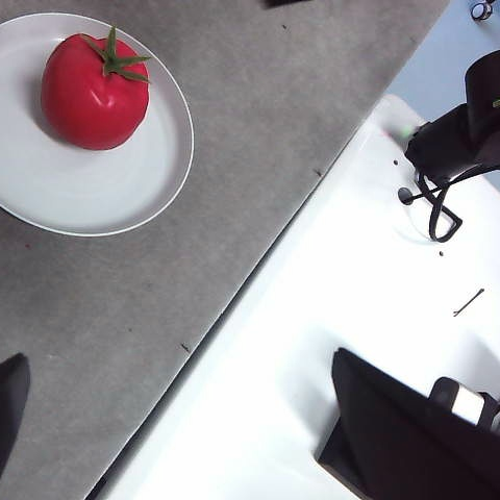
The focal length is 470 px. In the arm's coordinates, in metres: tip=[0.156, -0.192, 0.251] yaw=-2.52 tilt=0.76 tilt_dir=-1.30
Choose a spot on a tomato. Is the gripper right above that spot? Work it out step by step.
Tomato: at (95, 93)
Where the gripper would land: (83, 402)
Error right in the picture: about -0.014 m, ignoring height (the point only appears right of the landing spot because of the viewpoint)
Error up in the picture: about 0.196 m
Picture right, in the arm's axes = (cos(yaw), sin(yaw)) = (cos(-2.52), sin(-2.52)) = (-0.813, -0.582)
Picture up, in the arm's axes = (-sin(yaw), cos(yaw)) = (0.582, -0.813)
Move = error right * picture right + error up * picture up = -0.014 * (-0.813, -0.582) + 0.196 * (0.582, -0.813) = (0.125, -0.151) m
Target = tip + move = (0.156, -0.192) + (0.125, -0.151) = (0.281, -0.343) m
Distance to move = sqrt(0.125^2 + (-0.151)^2) = 0.196 m
Lined up (within 0.02 m)? 0.196 >= 0.02, so no
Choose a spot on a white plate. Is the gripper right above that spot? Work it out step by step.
White plate: at (65, 188)
Where the gripper would land: (83, 402)
Error right in the picture: about -0.026 m
Error up in the picture: about 0.155 m
Picture right, in the arm's axes = (cos(yaw), sin(yaw)) = (cos(-2.52), sin(-2.52)) = (-0.813, -0.582)
Picture up, in the arm's axes = (-sin(yaw), cos(yaw)) = (0.582, -0.813)
Move = error right * picture right + error up * picture up = -0.026 * (-0.813, -0.582) + 0.155 * (0.582, -0.813) = (0.111, -0.111) m
Target = tip + move = (0.156, -0.192) + (0.111, -0.111) = (0.267, -0.303) m
Distance to move = sqrt(0.111^2 + (-0.111)^2) = 0.157 m
Lined up (within 0.02 m)? 0.157 >= 0.02, so no
